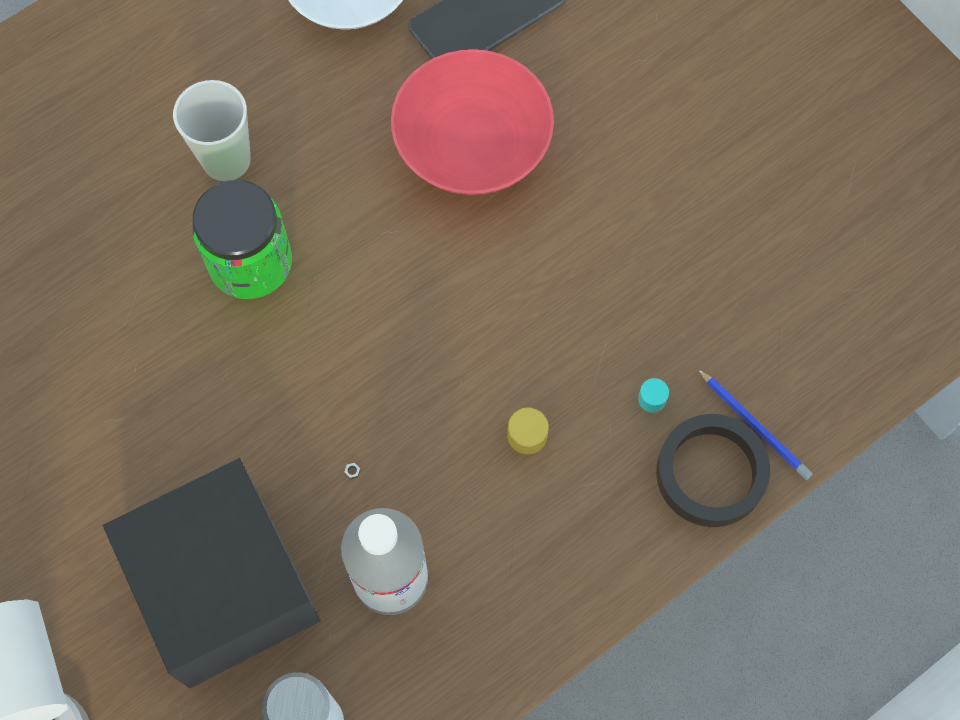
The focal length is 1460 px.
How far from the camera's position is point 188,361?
54.49 inches

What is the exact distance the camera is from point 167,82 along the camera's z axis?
148.7cm

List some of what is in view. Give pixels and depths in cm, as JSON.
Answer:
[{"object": "cylinder", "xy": [653, 395], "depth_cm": 134.9}, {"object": "cup", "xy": [213, 122], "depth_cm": 143.3}]

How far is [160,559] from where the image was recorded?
4.014 feet

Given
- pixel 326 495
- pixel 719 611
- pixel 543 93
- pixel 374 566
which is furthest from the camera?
pixel 719 611

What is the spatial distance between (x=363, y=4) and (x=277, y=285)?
0.326m

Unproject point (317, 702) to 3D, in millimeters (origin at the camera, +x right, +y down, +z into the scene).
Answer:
(-127, 268, 1145)

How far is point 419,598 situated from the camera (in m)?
1.298

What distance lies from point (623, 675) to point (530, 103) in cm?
84.3

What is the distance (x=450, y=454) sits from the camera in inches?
53.25

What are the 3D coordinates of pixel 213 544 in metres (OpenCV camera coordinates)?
(-0.224, 0.155, 1.228)

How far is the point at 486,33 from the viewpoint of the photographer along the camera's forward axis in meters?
1.497

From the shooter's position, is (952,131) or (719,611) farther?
(719,611)

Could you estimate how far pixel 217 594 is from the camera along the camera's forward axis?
1.213 metres

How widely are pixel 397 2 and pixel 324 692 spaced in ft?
2.306

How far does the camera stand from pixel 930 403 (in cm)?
200.9

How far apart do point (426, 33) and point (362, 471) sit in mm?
465

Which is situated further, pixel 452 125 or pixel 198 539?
pixel 452 125
